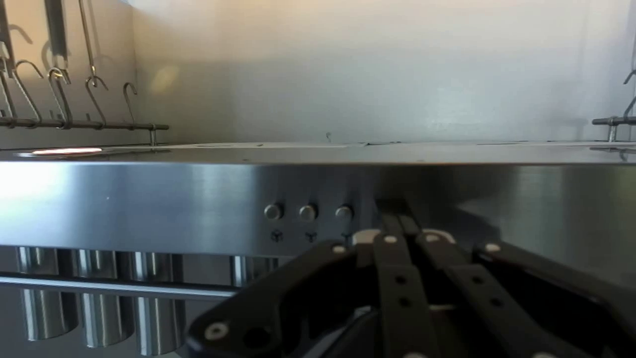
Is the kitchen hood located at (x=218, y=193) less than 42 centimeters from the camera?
Yes
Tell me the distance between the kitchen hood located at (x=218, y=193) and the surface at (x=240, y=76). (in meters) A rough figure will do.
About 0.54 meters
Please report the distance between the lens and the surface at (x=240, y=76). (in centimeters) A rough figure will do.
About 68 centimeters
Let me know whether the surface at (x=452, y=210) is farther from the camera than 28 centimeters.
No
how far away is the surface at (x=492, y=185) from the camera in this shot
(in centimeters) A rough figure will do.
About 17 centimeters
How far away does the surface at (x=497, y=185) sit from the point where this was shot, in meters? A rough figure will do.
About 0.17 meters
